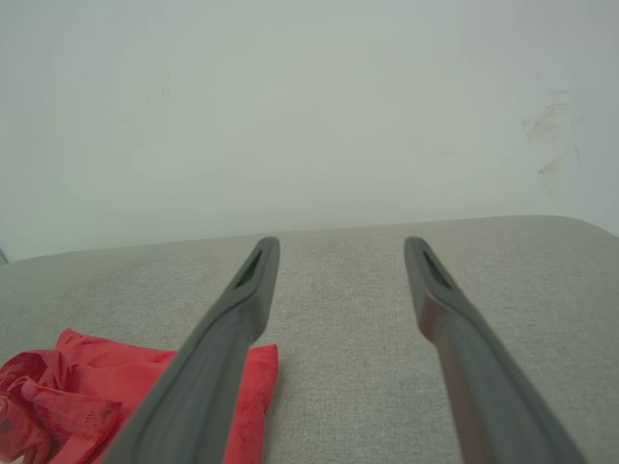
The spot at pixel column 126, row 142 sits 28.5 inches from the camera.
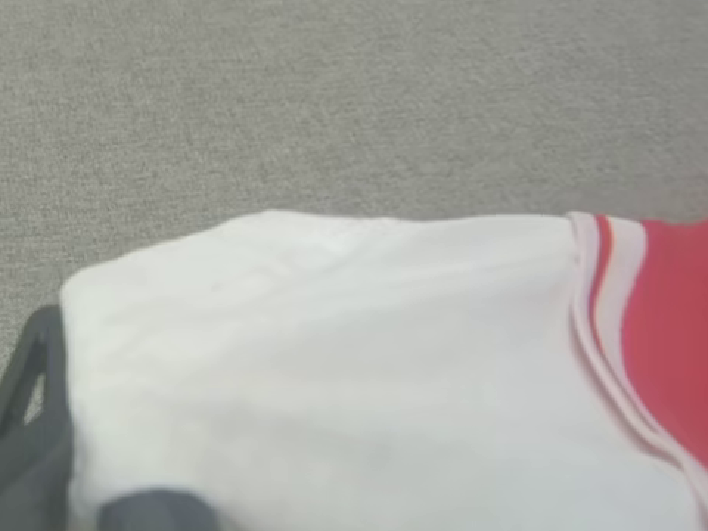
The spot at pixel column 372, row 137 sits 10.5 inches from the camera.
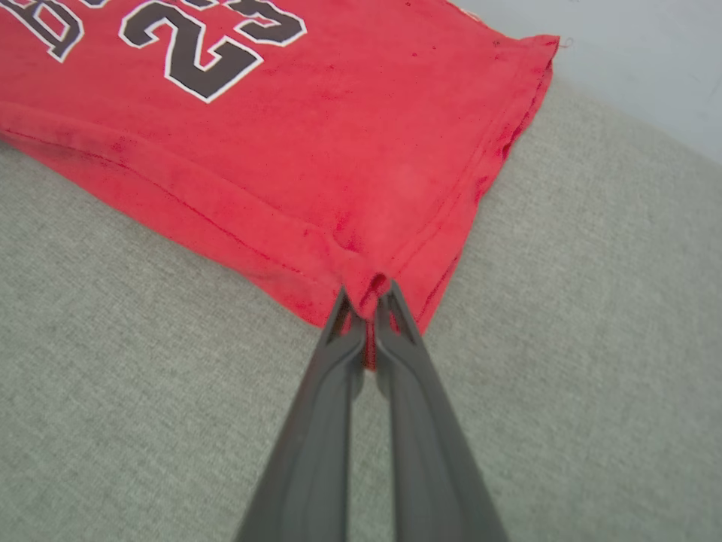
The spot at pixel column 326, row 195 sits 6.8 inches from the camera.
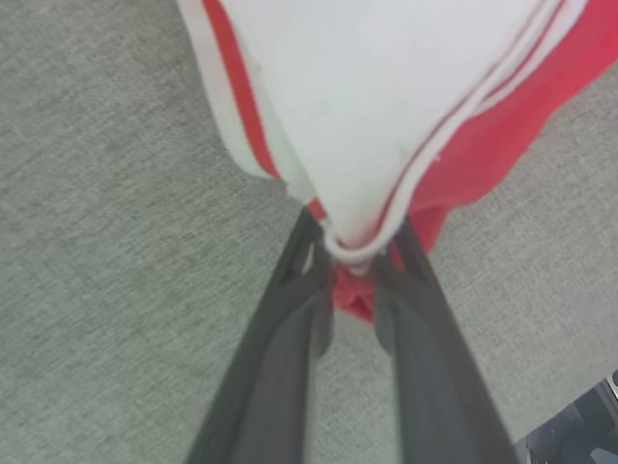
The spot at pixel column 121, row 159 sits 5.0 inches from the camera.
